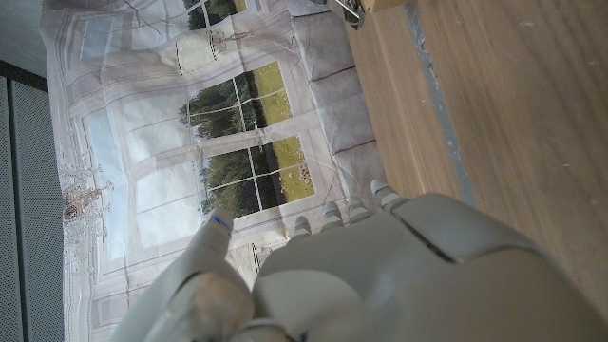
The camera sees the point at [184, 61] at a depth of sixty centimetres.
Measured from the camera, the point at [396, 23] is twenty-nine centimetres away.
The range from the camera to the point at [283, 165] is fifty centimetres.
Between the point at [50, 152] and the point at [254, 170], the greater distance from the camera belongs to the point at [50, 152].
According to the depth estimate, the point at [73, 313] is fifty-three centimetres from the camera.
